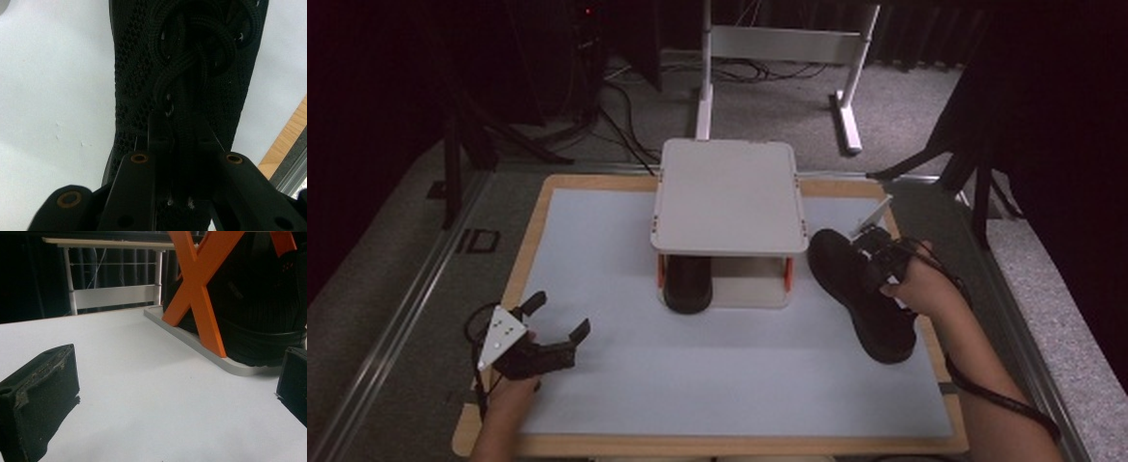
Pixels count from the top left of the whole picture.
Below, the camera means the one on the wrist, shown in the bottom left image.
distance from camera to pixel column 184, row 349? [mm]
around 289 mm
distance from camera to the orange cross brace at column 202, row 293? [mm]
around 258 mm
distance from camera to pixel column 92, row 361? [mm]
around 255 mm
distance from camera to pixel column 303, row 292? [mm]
around 204 mm
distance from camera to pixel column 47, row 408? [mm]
around 72 mm
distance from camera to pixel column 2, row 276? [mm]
around 1534 mm
